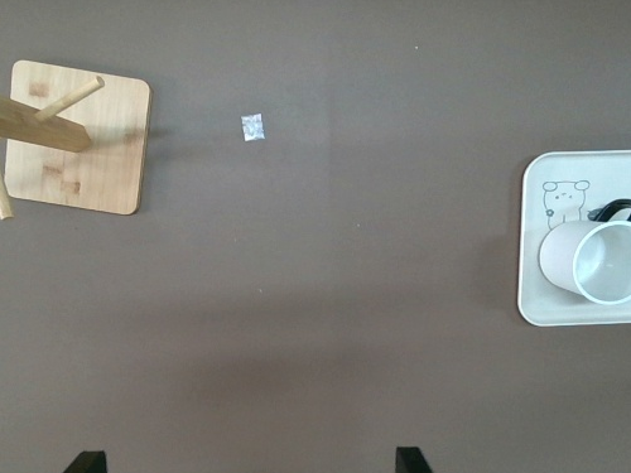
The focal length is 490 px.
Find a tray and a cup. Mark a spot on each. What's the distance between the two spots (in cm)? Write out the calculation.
Tray: at (588, 181), depth ≈ 60.8 cm
Cup: at (600, 257), depth ≈ 62.5 cm
Gap across the image ≈ 9.9 cm
Depth gap = 62.5 − 60.8 = 1.7 cm
Straight-line distance = √(gap across the image² + depth gap²) = √(9.9² + 1.7²) = 10.0 cm
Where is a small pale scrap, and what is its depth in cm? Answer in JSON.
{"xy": [251, 124], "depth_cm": 59.0}
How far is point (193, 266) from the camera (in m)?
0.62
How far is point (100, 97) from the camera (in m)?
0.57
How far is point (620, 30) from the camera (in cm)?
58.2
